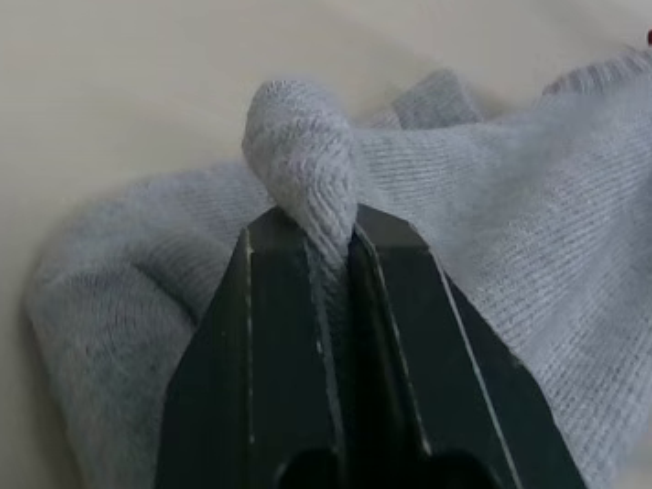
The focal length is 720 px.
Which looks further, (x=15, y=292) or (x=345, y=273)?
(x=15, y=292)

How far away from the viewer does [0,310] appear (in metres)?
0.109

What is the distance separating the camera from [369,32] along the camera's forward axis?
232mm

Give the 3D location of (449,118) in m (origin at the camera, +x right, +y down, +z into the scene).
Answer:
(0.035, -0.036, 0.208)

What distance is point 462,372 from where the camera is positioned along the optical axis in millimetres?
66

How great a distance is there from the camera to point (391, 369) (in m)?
0.066

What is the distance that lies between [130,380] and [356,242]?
0.125 feet

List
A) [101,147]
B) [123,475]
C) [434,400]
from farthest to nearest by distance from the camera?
[101,147]
[123,475]
[434,400]

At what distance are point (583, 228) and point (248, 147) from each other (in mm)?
60

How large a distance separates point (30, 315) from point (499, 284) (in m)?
0.071

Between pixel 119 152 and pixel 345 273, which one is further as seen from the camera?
pixel 119 152

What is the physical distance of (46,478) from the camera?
100 mm

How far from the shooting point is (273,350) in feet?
0.211

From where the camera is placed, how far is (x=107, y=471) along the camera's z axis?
0.300 ft

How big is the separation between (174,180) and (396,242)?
0.239ft

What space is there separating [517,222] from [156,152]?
73 millimetres

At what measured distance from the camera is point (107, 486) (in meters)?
0.091

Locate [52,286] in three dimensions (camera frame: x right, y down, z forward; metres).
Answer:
(-0.042, 0.006, 0.107)

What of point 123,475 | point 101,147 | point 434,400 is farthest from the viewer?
point 101,147

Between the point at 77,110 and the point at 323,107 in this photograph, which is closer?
the point at 323,107

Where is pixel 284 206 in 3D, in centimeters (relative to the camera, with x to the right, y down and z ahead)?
(-0.5, -0.5, 8.4)

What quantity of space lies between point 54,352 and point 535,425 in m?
0.067

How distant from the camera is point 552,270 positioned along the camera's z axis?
11.6 centimetres
